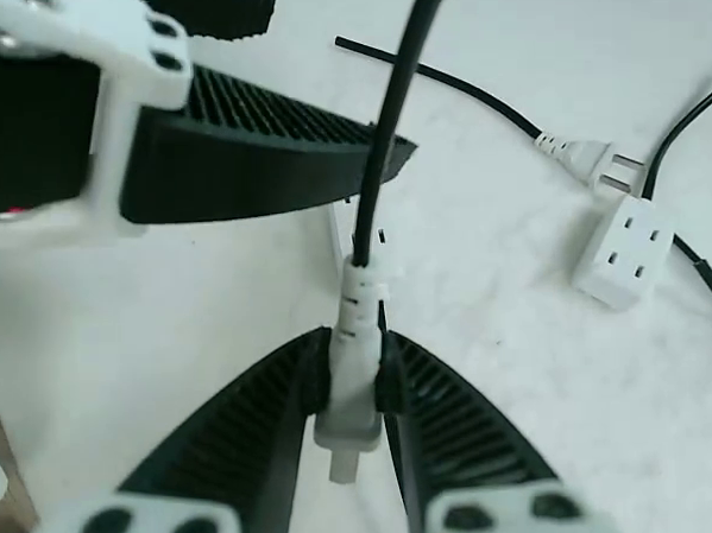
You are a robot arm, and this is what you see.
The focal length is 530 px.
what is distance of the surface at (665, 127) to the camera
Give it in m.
0.282 m
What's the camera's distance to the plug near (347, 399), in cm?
12.3 cm
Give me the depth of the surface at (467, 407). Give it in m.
0.100 m
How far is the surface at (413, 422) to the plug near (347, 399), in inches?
1.1 in
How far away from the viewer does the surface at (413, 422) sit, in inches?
3.8 in
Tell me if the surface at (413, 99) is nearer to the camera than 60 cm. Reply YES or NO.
YES
